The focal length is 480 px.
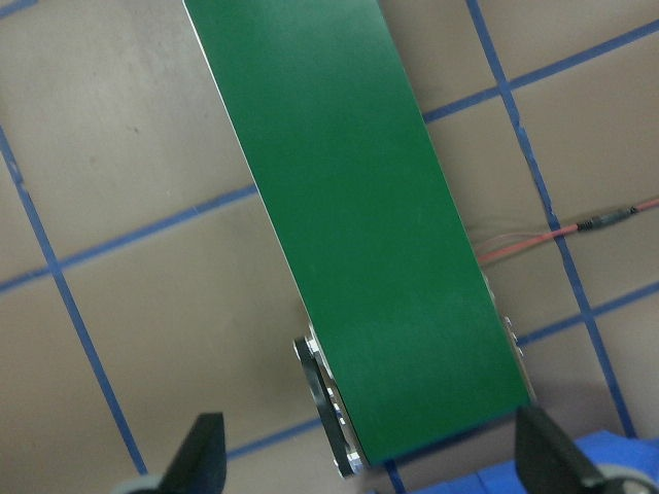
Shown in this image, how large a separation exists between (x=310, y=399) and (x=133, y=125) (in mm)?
325

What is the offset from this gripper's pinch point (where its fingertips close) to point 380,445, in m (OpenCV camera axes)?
(0.028, 0.113, 0.249)

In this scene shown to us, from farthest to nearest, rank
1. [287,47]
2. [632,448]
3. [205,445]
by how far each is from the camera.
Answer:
1. [632,448]
2. [287,47]
3. [205,445]

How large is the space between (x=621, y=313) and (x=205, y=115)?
1.488 ft

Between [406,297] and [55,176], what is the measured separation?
36.3 cm

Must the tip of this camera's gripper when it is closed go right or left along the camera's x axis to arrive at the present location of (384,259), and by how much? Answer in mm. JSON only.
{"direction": "right", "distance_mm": 30}

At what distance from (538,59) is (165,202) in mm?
388

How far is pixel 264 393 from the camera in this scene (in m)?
0.481

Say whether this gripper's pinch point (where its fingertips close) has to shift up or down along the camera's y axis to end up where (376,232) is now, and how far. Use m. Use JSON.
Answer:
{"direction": "up", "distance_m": 0.070}

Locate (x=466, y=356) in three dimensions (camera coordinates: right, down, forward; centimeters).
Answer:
(11.0, 9.5, 40.1)

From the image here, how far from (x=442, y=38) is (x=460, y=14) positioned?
28mm

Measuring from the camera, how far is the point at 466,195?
1.527ft

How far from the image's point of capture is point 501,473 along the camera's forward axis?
1.505 ft

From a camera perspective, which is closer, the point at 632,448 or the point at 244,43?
the point at 244,43

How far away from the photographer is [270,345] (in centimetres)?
47.8

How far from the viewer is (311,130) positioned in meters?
0.392

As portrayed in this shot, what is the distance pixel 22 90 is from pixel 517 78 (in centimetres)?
48.4

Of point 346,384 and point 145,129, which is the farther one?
point 145,129

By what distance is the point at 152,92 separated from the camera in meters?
0.464

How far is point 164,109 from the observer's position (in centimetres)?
46.5

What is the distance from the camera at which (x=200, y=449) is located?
12.1 cm

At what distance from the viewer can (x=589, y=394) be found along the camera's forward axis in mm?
475

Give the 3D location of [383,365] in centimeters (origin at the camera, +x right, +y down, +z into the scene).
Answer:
(4.1, 10.4, 40.3)

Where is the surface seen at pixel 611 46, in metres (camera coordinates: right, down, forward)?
(0.265, -0.189, 0.455)

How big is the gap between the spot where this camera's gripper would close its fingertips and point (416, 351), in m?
0.251

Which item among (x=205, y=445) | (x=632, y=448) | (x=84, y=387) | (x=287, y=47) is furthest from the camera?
(x=84, y=387)

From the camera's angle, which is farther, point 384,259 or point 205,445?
point 384,259
